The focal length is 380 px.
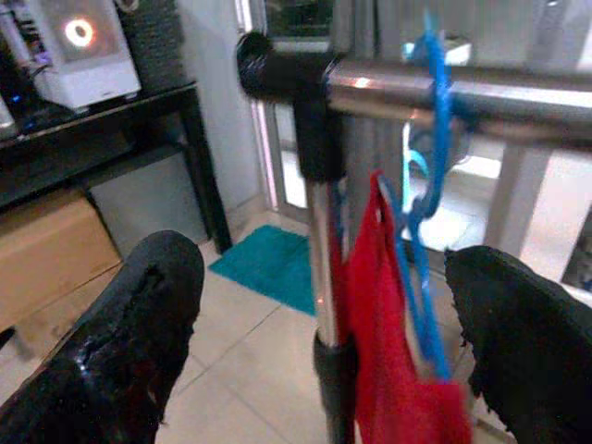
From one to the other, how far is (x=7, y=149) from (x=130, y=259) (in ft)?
3.420

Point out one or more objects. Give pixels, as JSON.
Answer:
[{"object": "blue hanger", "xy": [441, 120]}]

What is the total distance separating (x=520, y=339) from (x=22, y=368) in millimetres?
1439

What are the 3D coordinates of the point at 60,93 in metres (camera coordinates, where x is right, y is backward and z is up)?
(-0.604, -0.947, 0.313)

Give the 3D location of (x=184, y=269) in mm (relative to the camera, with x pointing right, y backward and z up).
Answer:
(-25, -84, -12)

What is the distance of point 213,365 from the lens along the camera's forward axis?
1.060m

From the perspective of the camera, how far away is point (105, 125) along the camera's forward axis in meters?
1.007

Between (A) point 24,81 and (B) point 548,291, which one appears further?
(A) point 24,81

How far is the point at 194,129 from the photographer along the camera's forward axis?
1214 millimetres

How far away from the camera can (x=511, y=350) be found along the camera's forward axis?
0.076 metres

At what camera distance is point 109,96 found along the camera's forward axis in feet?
3.242

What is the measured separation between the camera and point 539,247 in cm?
56.8

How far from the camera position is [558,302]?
0.069m

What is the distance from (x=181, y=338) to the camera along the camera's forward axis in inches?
3.10

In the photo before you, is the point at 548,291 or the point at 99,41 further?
the point at 99,41

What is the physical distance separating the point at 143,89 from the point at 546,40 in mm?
989

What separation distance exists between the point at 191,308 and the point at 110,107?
1.085m

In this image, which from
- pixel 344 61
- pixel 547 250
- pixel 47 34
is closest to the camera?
pixel 344 61
